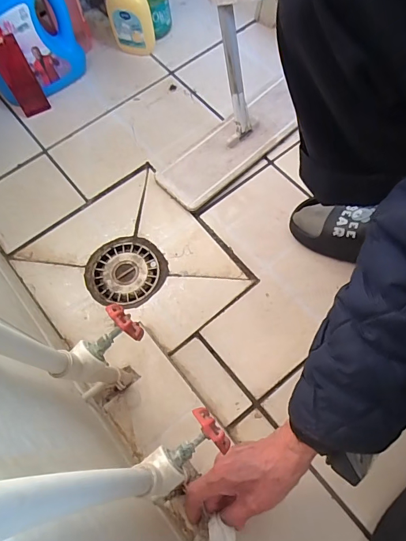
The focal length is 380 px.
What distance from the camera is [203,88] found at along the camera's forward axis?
2.614ft

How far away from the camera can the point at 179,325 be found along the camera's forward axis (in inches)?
23.22

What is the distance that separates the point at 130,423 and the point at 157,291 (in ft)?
0.695

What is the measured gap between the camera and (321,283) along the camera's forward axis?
0.593 m

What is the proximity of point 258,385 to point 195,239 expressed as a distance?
0.870 ft

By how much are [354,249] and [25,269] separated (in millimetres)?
529

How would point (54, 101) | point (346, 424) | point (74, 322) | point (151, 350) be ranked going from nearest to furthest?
point (346, 424), point (151, 350), point (74, 322), point (54, 101)

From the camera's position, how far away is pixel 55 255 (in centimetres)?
65.2

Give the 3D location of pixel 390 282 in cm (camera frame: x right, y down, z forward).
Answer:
(14.9, 1.1, 29.8)

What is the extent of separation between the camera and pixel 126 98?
791mm

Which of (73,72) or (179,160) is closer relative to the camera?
(179,160)

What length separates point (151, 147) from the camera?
0.731 metres

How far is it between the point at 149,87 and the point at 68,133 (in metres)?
0.186

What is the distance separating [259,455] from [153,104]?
26.37 inches

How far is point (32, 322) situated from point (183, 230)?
28.3cm

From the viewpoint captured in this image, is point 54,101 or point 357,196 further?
point 54,101

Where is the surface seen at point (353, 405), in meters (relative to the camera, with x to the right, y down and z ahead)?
(0.131, 0.118, 0.318)

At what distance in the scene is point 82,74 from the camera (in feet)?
2.649

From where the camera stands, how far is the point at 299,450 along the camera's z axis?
35.1 centimetres

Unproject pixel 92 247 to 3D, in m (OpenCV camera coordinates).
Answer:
(-0.187, -0.036, 0.656)

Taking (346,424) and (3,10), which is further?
(3,10)

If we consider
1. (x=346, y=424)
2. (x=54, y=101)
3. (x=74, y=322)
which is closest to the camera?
(x=346, y=424)

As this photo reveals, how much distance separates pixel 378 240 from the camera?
314 mm
